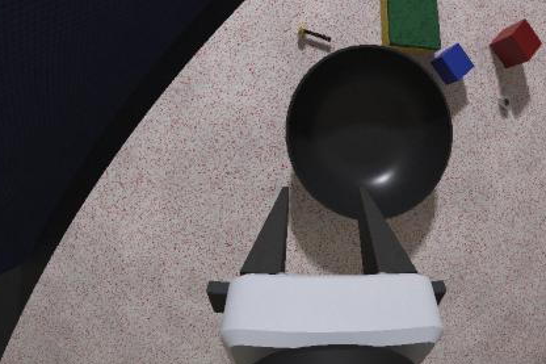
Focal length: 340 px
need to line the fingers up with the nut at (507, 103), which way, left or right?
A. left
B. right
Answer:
B
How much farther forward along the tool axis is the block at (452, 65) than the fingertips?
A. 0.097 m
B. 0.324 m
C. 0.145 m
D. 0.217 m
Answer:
D
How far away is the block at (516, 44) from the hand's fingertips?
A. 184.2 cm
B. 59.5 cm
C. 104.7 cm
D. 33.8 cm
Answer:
D
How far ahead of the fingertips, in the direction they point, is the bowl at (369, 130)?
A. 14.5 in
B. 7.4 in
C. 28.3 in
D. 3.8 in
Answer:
B
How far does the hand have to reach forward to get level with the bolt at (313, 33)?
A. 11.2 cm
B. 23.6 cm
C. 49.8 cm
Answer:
B
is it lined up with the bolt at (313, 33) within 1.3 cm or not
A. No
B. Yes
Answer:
A
